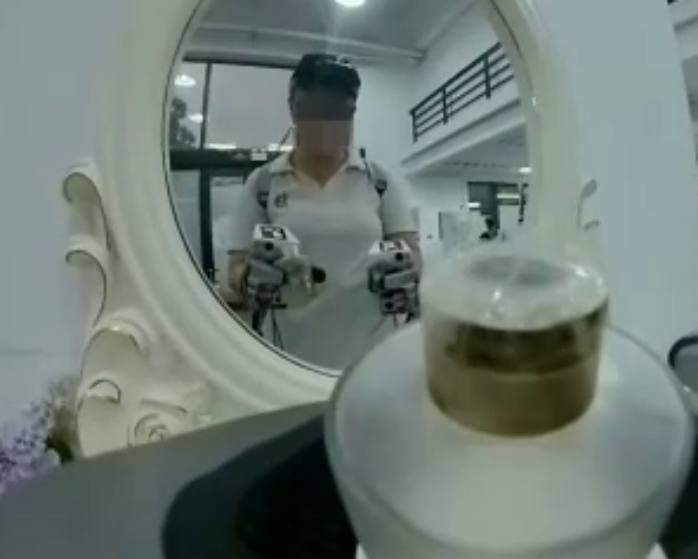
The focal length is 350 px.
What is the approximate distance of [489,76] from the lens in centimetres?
42.0

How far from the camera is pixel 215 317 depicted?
1.090 ft

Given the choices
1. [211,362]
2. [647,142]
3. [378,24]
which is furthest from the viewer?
[647,142]

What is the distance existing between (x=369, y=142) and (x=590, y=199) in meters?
0.33

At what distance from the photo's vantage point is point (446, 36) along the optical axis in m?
0.40

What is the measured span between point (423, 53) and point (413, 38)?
0.073 feet

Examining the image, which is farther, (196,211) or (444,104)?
(444,104)

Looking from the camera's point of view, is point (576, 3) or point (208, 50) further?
point (576, 3)

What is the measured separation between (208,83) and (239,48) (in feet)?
0.16

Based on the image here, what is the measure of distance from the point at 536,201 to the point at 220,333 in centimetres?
40.7

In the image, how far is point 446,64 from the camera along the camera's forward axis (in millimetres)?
407

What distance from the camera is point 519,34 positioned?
38.5 centimetres

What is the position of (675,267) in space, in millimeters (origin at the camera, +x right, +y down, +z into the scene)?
(654, 1, 526)

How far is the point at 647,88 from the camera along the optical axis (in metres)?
0.48

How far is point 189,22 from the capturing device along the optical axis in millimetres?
319

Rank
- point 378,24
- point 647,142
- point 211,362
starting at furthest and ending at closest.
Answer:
point 647,142, point 378,24, point 211,362

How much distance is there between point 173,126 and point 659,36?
0.99m

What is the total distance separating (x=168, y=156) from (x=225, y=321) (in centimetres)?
16.0

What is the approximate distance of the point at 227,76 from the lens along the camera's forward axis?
35.1 cm

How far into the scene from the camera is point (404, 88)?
0.40m

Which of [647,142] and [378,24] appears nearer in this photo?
[378,24]

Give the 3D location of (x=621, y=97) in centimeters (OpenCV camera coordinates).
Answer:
(47.0, -32.9, 45.5)

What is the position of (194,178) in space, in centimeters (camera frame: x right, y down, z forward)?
(-15.2, -9.1, 35.1)
